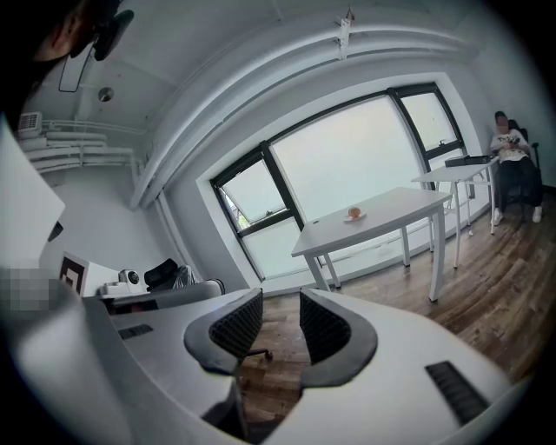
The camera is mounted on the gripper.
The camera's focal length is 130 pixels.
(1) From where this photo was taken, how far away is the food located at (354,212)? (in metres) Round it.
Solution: 0.71m
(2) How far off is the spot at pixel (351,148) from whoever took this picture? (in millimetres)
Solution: 1209mm
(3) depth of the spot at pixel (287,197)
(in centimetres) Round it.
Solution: 146cm
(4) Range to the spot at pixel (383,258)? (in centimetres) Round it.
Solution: 116cm
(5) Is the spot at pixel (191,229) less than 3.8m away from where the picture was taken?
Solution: yes
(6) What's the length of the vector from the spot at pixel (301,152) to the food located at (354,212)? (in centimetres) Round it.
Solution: 99cm
